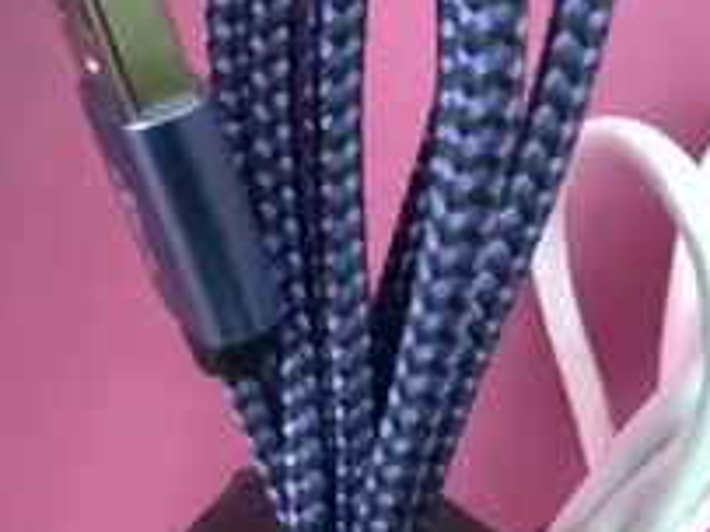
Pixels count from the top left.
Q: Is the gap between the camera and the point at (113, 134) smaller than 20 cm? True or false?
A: True
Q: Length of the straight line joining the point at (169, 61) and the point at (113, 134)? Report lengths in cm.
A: Around 0.7 cm
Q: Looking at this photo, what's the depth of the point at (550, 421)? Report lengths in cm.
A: Around 13.0 cm
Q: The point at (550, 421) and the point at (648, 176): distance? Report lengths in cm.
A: Around 3.3 cm
